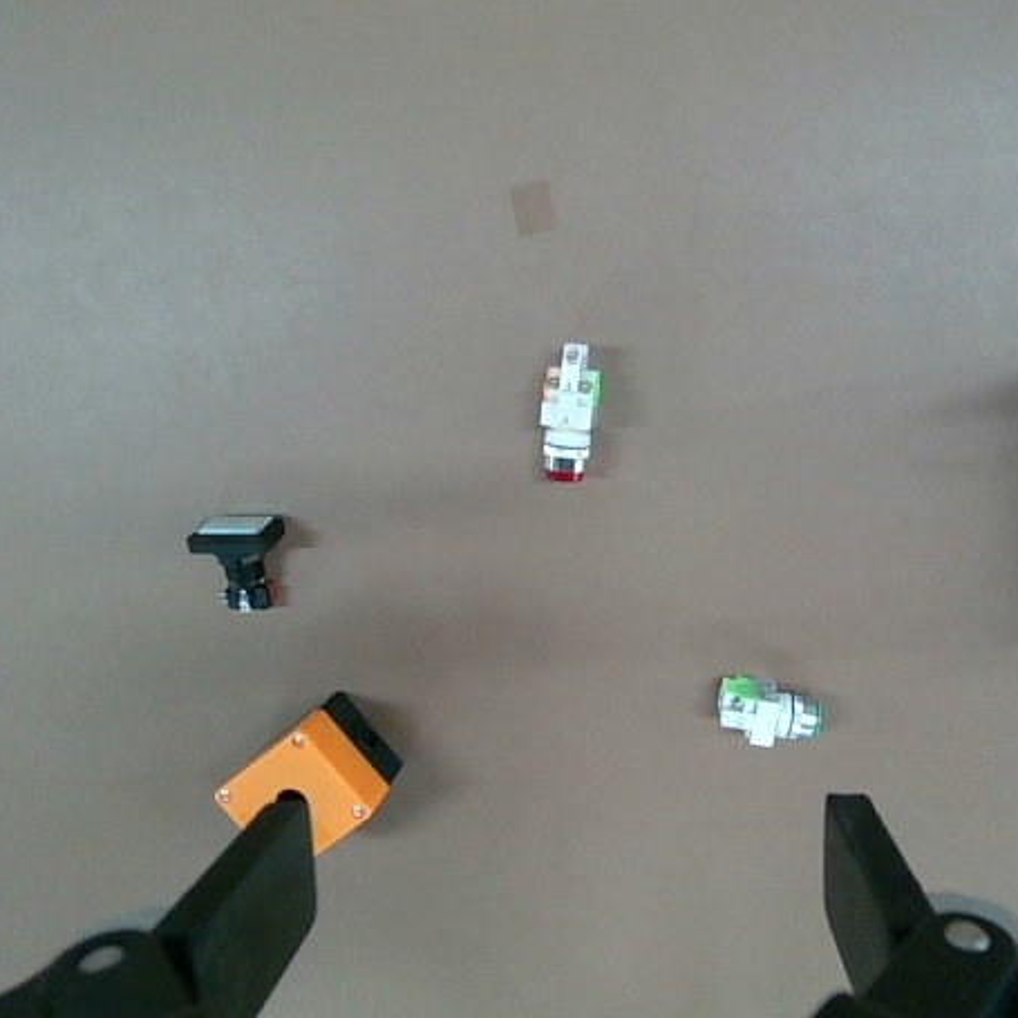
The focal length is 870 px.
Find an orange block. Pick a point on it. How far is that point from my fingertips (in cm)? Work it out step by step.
Where the fingertips would meet: at (574, 818), depth: about 16.4 cm
Orange block: at (332, 759), depth: about 53.8 cm
Forward = object depth - fingertip depth = 53.8 - 16.4 = 37.4 cm
Right of the fingertips: about -17.4 cm
Down from the fingertips: about 10.5 cm
Distance = sqrt(forward^2 + right^2 + down^2) = sqrt(37.4^2 + (-17.4)^2 + 10.5^2) = 42.6 cm
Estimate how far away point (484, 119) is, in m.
0.519
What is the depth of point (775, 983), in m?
0.620
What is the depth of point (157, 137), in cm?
53.4
